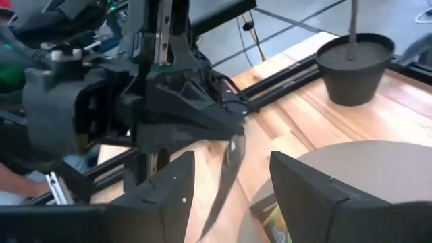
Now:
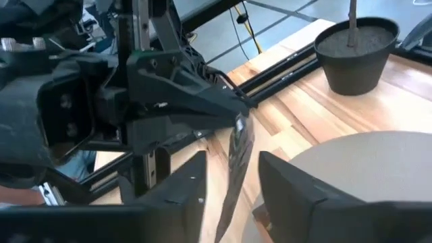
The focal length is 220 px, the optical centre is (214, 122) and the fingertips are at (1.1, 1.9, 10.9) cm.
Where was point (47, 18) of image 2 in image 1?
[77, 23]
